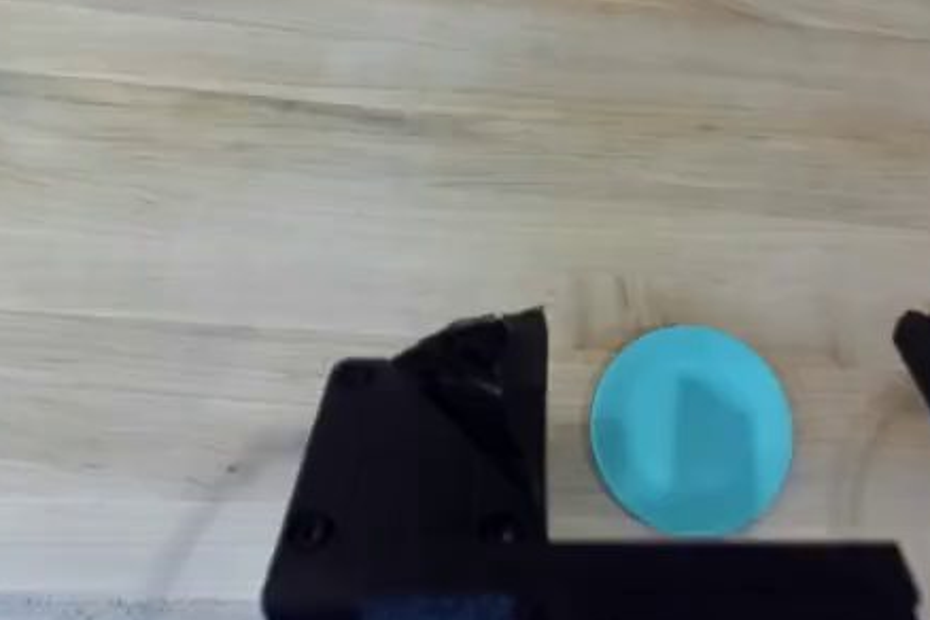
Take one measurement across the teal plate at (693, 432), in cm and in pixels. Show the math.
Actual size ~ 11.3 cm
Edge pixels: (591, 431), (790, 431)
Apparent size = 790 - 591 = 199 px
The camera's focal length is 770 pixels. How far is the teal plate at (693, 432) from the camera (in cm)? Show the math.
Depth = focal length * actual size / apparent size = 770 * 11.3 / 199 = 43.7 cm
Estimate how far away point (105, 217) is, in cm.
42.6
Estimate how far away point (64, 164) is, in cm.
43.1
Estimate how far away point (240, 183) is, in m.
0.441
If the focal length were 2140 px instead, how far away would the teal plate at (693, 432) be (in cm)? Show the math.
Depth = focal length * actual size / apparent size = 2140 * 11.3 / 199 = 121.5 cm
